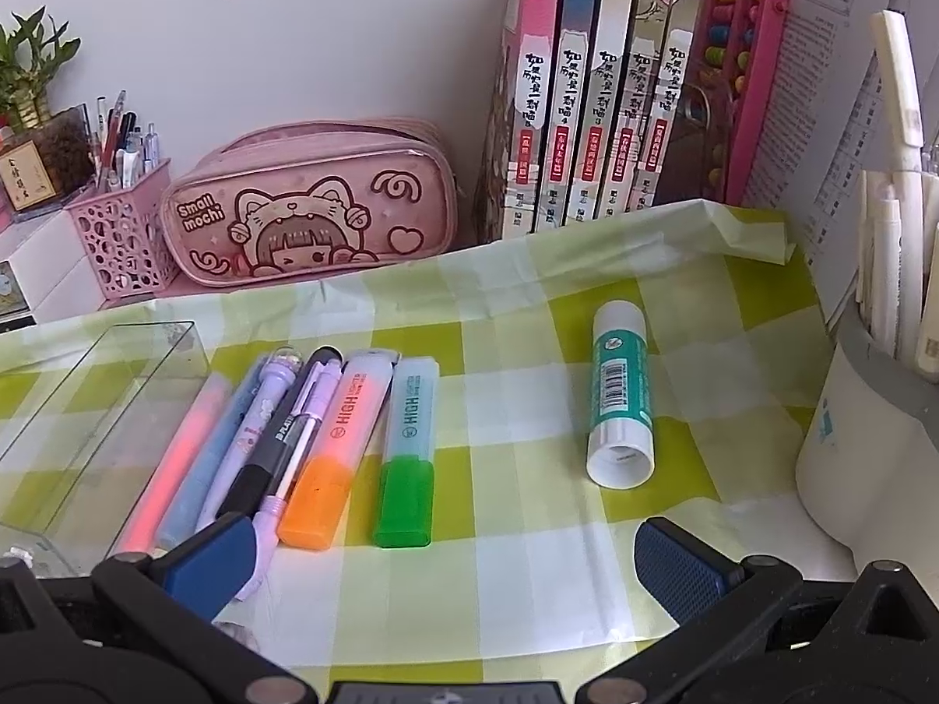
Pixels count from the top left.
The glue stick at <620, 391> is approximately 2.8 cm in width.
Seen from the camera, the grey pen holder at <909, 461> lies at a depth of 15.3 cm.
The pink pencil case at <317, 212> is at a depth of 40.5 cm.
